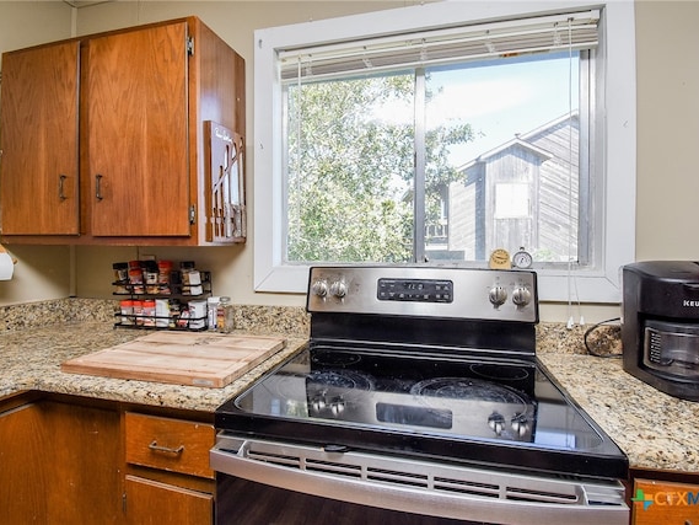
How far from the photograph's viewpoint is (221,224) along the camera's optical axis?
1.37 meters

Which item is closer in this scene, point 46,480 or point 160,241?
point 46,480

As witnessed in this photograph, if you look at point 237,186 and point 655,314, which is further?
point 237,186

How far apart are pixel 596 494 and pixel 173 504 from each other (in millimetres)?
877

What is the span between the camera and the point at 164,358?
3.60 feet

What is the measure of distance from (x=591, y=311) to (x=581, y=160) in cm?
53

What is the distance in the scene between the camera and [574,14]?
1285 millimetres

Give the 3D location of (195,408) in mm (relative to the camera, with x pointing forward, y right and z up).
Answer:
(865, -349, -332)

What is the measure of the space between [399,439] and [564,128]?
1254 mm

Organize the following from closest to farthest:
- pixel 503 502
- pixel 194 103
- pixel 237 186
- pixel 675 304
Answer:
1. pixel 503 502
2. pixel 675 304
3. pixel 194 103
4. pixel 237 186

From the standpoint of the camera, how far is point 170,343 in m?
1.27

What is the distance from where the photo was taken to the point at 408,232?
4.97 feet

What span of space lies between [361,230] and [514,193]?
0.59 meters

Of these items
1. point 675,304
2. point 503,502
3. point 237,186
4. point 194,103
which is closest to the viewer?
point 503,502

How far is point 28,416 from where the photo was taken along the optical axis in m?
1.00

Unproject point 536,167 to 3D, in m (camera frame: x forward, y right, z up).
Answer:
(1.41, 0.68, 0.35)

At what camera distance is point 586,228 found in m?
1.37

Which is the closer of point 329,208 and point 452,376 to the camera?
point 452,376

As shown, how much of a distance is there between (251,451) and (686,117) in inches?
61.3

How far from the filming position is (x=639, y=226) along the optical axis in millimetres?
1244

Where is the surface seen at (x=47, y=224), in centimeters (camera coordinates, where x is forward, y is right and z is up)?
(140, -112, 14)

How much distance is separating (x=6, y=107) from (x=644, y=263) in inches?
87.8

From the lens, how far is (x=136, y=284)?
155 centimetres
